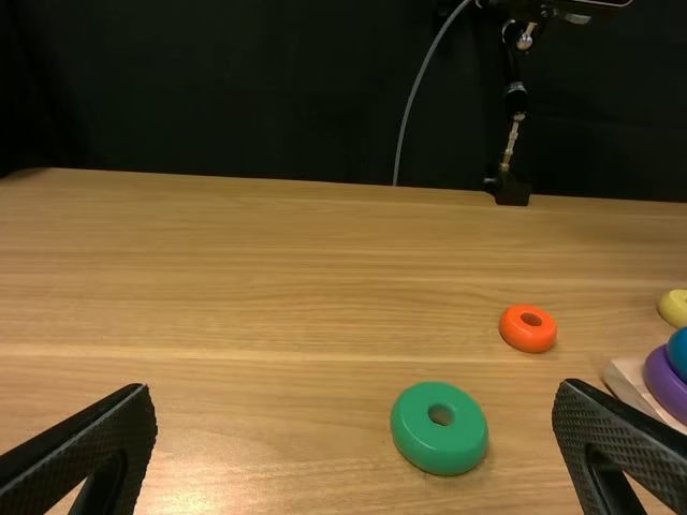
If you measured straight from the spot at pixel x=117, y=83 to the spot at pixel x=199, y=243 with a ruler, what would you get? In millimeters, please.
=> approximately 364 mm
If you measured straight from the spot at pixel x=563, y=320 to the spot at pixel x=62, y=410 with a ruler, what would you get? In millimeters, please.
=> approximately 383 mm
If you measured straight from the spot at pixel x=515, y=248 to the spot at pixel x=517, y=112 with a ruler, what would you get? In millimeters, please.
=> approximately 218 mm
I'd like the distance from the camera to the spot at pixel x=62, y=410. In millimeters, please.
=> approximately 252 mm
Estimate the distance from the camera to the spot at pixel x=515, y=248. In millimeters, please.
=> approximately 479 mm
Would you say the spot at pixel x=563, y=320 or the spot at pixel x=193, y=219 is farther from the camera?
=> the spot at pixel x=193, y=219
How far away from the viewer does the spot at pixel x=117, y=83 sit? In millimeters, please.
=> approximately 623 mm
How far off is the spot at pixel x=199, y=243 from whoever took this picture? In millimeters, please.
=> approximately 435 mm
